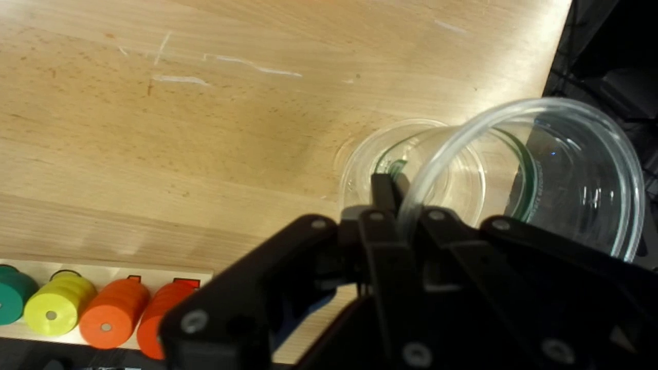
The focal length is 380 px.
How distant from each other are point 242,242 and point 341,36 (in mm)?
195

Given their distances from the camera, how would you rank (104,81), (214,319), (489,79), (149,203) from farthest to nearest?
(489,79) > (149,203) > (104,81) > (214,319)

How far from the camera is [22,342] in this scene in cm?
112.0

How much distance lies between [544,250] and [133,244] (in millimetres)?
309

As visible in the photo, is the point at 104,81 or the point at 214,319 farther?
the point at 104,81

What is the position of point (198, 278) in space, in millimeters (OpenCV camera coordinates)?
(-114, 83, 320)

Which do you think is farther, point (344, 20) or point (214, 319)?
point (344, 20)

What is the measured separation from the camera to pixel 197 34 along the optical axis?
0.291 m

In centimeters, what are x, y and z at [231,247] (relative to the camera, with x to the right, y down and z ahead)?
(-8.9, 5.9, 33.0)

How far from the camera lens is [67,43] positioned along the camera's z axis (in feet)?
0.911

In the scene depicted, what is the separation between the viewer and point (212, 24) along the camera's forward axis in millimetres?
291

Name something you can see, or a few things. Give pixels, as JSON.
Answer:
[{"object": "clear cup", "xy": [624, 175]}, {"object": "standing cup", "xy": [360, 164]}]

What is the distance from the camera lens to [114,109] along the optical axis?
292mm

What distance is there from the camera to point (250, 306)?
0.088m

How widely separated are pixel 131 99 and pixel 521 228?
0.943ft

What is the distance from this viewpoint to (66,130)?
0.289 m

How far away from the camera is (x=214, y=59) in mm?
297

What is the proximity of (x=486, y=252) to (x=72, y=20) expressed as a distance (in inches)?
12.60
